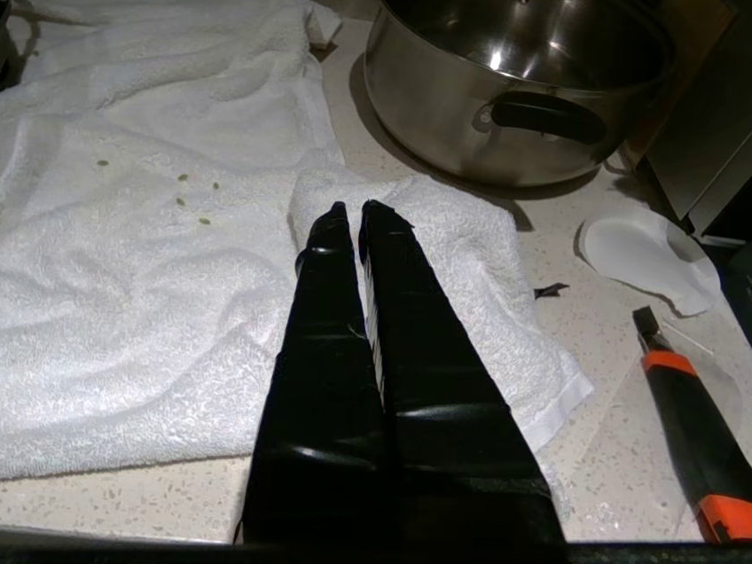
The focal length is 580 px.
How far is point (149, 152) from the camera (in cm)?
44.3
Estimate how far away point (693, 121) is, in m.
0.453
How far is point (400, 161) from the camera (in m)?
0.496
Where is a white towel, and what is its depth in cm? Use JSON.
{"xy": [53, 345], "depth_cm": 32.8}
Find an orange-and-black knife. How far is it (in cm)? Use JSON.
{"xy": [739, 516], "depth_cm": 29.9}
